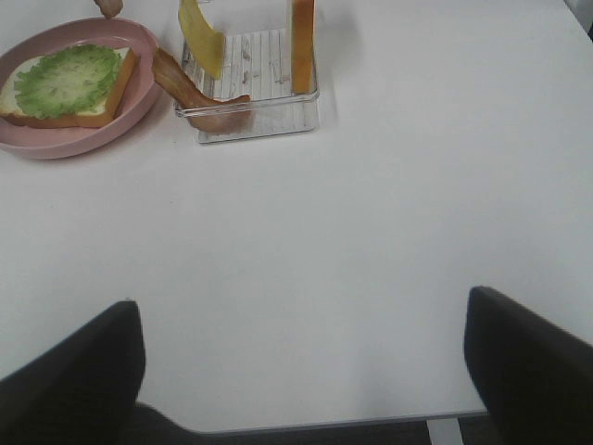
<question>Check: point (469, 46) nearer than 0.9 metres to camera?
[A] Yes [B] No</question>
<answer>A</answer>
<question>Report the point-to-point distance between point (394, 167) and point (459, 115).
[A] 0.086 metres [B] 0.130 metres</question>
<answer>A</answer>
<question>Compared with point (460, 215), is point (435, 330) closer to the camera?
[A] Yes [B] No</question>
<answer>A</answer>
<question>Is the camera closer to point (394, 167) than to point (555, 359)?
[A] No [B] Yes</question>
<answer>A</answer>
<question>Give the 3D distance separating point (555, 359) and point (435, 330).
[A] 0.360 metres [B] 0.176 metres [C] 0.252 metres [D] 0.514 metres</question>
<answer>C</answer>
